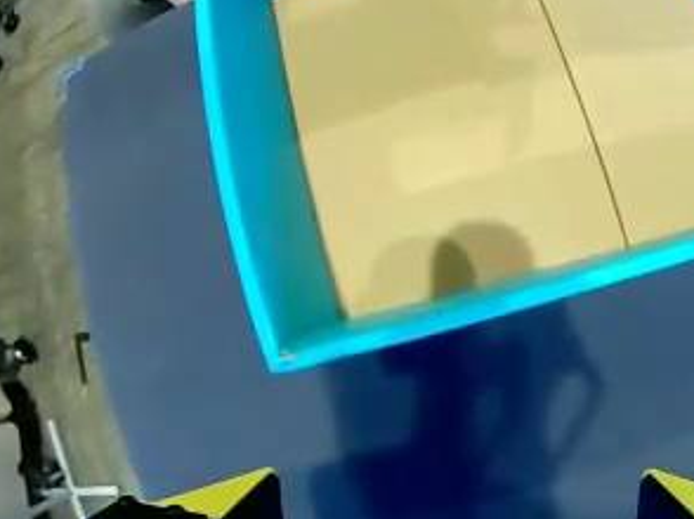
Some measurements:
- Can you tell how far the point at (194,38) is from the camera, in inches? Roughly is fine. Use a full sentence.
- The point at (194,38) sits 16 in from the camera.
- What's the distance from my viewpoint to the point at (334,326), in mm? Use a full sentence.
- Along the camera's viewing axis, the point at (334,326) is 307 mm out.
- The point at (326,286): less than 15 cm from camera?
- no
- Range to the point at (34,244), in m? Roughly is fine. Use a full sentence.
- Looking through the camera, the point at (34,244) is about 1.38 m away.
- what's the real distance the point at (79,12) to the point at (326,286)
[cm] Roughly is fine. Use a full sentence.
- From the point at (79,12) to the point at (326,286) it is 168 cm.
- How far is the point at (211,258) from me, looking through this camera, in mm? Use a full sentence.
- Relative to the camera, the point at (211,258) sits at a depth of 388 mm.
